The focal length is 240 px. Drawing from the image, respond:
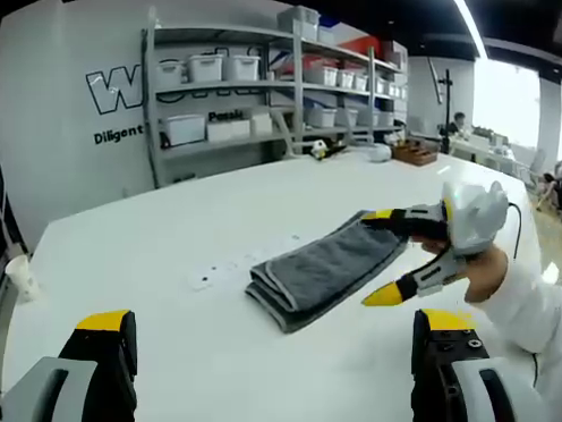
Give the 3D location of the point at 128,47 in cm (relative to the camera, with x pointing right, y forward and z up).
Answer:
(-149.4, 160.4, 162.8)

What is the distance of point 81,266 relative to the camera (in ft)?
1.35

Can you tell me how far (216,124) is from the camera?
217.3 centimetres

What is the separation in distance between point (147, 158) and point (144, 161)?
0.05m

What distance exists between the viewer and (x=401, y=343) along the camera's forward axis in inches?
10.91

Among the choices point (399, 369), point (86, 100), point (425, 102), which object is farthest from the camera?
point (425, 102)

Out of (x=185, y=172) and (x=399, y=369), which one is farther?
(x=185, y=172)

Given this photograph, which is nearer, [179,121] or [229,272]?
[229,272]

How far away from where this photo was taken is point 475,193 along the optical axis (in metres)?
0.19

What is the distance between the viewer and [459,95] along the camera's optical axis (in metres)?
4.10

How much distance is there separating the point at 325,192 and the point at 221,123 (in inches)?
71.63

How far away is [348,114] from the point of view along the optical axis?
3.14 m

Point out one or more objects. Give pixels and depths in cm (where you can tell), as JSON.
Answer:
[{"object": "paper cup", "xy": [20, 275]}, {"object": "white table", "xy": [189, 369], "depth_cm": 24.7}, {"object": "white sleeve", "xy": [552, 311]}, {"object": "grey towel", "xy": [321, 270], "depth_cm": 38.6}]

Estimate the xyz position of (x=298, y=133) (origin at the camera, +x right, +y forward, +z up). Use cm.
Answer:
(19.4, 251.2, 84.0)

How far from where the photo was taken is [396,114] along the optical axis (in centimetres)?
430.9

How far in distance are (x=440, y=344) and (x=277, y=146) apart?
311.5 centimetres

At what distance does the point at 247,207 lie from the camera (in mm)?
703

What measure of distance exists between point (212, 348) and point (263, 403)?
0.11 metres
